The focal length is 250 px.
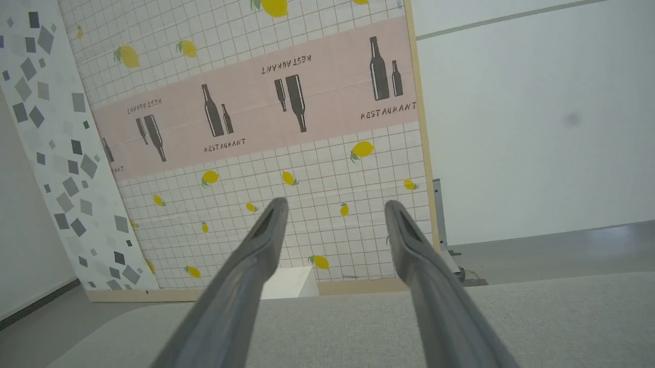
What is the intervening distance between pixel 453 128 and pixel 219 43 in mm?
867

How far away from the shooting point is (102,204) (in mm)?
1115

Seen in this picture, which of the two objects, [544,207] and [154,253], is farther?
[154,253]

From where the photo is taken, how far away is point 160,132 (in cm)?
96.1

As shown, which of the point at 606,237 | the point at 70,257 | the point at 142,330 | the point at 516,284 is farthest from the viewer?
the point at 70,257

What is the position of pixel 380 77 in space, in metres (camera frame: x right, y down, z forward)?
(0.165, -0.326, 0.777)

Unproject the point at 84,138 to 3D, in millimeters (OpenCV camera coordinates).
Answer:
(-1035, -193, 1045)

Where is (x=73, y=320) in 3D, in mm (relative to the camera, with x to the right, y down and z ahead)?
(-1284, 697, 1212)

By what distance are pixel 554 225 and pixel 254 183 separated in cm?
113.4

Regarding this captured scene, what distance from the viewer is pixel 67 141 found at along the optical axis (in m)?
1.070

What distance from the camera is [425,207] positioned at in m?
0.829

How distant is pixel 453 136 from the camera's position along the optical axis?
922 millimetres

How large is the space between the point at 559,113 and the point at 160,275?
173.4 cm

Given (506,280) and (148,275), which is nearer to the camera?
(506,280)

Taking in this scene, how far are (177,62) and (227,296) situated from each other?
1.061m

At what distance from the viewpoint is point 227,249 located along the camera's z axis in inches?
40.99

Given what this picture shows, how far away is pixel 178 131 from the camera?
37.27 inches

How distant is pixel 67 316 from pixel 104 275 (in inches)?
13.45

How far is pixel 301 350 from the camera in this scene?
1.078ft

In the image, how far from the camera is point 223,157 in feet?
3.080

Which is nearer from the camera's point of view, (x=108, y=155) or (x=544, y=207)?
(x=544, y=207)

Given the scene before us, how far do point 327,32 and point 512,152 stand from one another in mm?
763

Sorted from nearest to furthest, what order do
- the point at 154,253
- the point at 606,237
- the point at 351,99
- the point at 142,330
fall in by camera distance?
1. the point at 142,330
2. the point at 351,99
3. the point at 606,237
4. the point at 154,253
